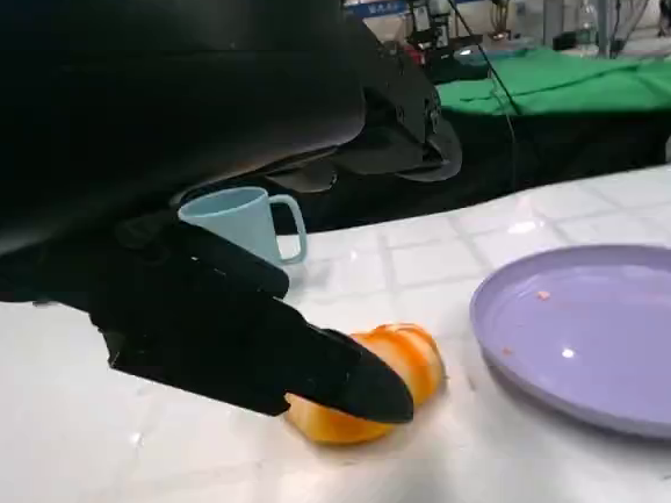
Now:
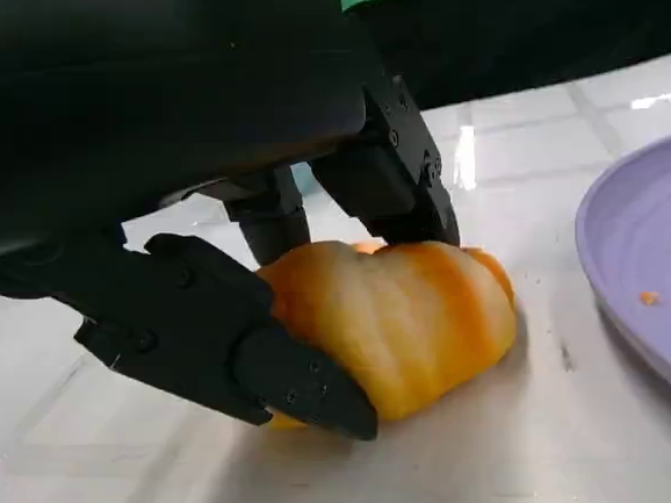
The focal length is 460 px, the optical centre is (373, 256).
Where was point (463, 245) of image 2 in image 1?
[402, 327]
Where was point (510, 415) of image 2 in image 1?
[449, 413]
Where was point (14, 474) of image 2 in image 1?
[134, 495]
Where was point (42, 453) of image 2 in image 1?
[149, 481]
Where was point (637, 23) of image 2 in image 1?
[485, 166]
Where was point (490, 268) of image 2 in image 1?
[430, 338]
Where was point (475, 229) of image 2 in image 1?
[407, 317]
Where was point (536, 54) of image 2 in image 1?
[419, 183]
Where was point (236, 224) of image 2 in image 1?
hidden
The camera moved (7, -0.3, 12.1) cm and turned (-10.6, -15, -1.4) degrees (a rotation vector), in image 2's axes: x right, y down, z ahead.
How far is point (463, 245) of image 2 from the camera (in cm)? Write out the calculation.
Match in image 1: (402, 327)
Lens distortion: small
Without the rotation = (402, 327) rotated by (10.6, 15, 1.4) degrees = (526, 245)
Shift in x = 526 - 463 = 63 px
Pixels from centre = 526 - 373 = 153 px
Depth = (focal length * move right - pixels from centre * move ahead) / shift = (460 * 7 - 153 * 12.1) / 63 = (3220 - 1851.3) / 63 = 1368.7 / 63 = 21.7 cm
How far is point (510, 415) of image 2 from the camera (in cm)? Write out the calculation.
Match in image 1: (449, 413)
Lens distortion: small
Without the rotation = (449, 413) rotated by (10.6, 15, 1.4) degrees = (572, 334)
Shift in y = 334 - 415 = -81 px
Pixels from centre = 334 - 256 = 78 px
Depth = (focal length * move down - pixels from centre * move ahead) / shift = (460 * (-0.3) - 78 * 12.1) / (-81) = (-138 - 943.8) / (-81) = -1081.8 / (-81) = 13.4 cm
